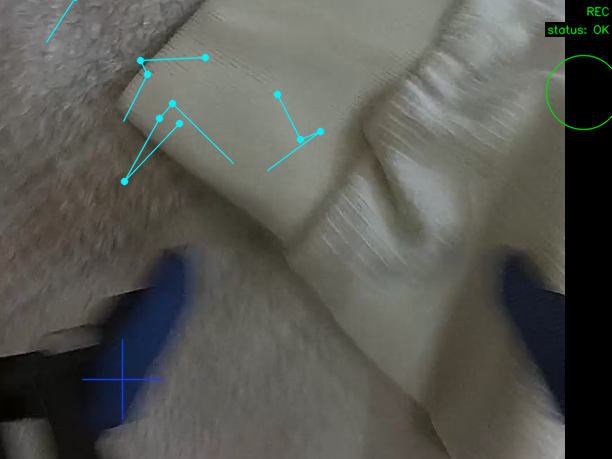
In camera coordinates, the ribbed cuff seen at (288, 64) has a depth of 118 millimeters.
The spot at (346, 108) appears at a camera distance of 119 millimeters.
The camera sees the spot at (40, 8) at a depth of 111 millimeters.
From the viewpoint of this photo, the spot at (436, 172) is 121 millimeters away.
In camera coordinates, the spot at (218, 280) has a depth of 129 millimeters.
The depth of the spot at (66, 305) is 124 millimeters.
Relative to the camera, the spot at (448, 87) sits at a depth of 119 millimeters.
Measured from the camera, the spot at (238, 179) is 119 millimeters away.
